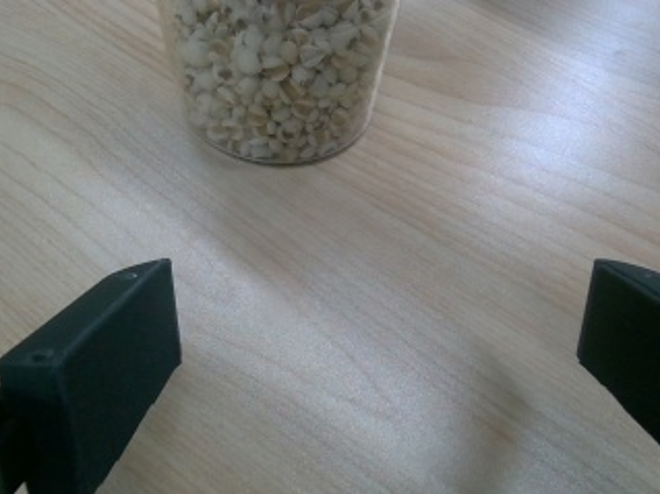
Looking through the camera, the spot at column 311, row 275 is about 5 in away.
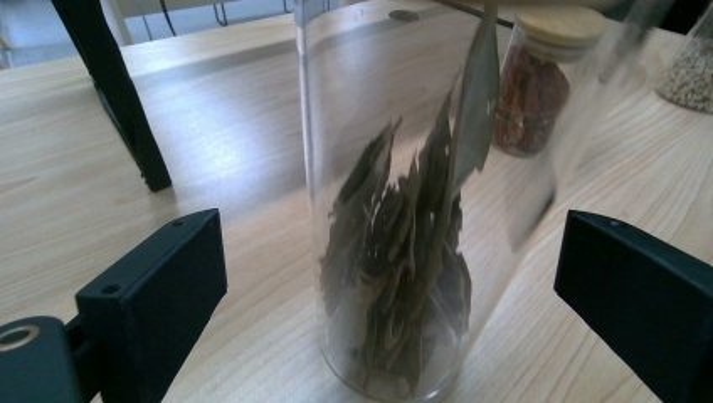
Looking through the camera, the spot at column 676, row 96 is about 15 in away.
